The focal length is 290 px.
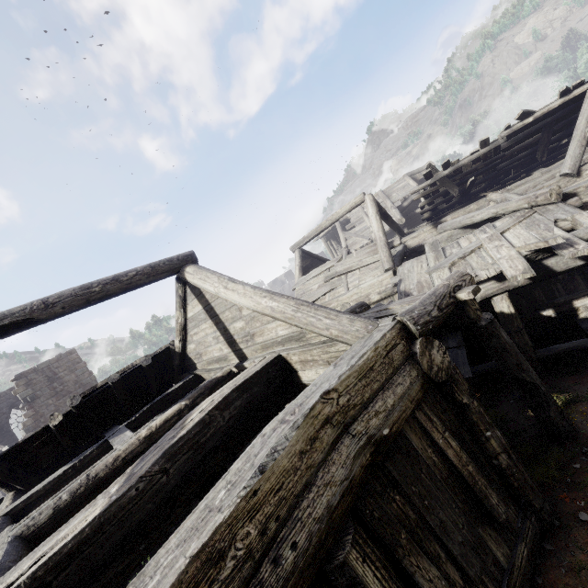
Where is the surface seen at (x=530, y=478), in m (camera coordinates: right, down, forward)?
(3.14, 2.44, 3.90)

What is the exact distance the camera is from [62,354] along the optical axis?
72.7 ft

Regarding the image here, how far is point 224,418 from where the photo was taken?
14.0 feet

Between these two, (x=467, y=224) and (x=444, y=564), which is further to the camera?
(x=467, y=224)

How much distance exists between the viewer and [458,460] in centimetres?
327

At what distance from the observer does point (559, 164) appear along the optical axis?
1284 cm

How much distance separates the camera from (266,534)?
6.56 ft

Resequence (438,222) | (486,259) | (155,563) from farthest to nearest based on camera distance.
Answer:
(438,222)
(486,259)
(155,563)

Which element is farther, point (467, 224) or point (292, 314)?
point (467, 224)

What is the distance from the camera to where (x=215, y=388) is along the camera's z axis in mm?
6371

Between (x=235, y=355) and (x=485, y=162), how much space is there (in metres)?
14.3

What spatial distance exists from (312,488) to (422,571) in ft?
4.45

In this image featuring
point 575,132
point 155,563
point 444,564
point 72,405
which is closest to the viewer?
point 155,563

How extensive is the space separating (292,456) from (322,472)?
1.02 feet

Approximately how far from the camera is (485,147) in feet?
41.7

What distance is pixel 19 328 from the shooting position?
517 centimetres

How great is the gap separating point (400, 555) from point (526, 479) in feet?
8.33

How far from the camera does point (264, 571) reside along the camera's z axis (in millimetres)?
1896

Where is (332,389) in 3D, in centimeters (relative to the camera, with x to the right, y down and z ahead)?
(35, 88, 272)

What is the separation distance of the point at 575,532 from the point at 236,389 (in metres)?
4.75

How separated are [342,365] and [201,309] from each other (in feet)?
15.6

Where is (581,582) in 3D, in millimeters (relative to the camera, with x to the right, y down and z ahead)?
(3122, 3132, 3197)

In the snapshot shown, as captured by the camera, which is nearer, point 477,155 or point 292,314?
point 292,314
